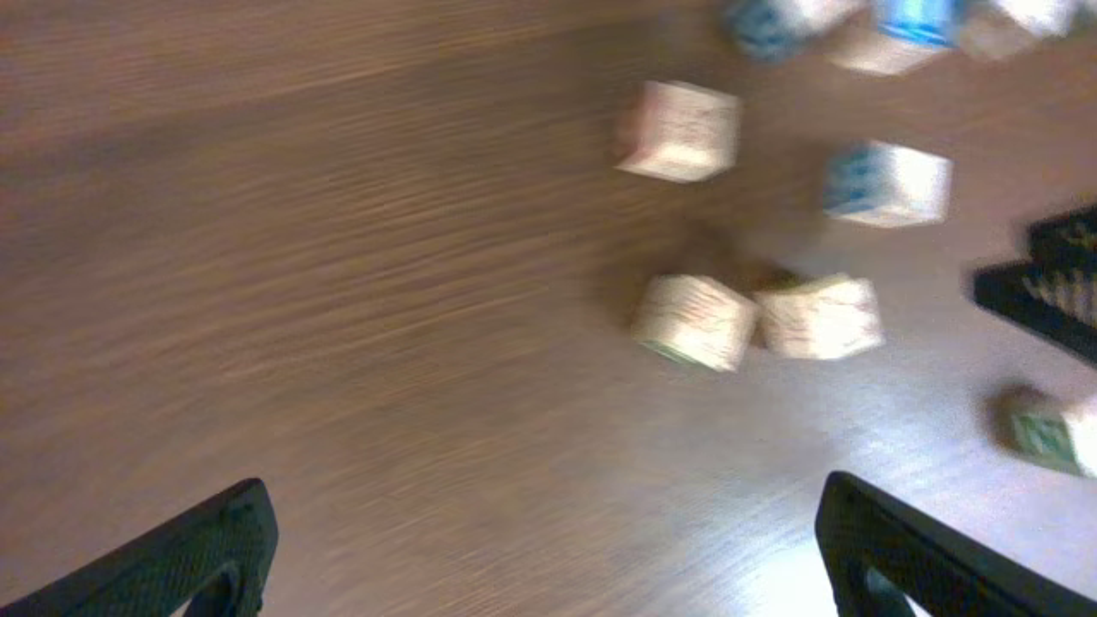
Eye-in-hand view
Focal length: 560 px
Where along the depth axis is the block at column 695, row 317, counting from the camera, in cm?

22.4

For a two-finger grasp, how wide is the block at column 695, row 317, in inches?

1.4

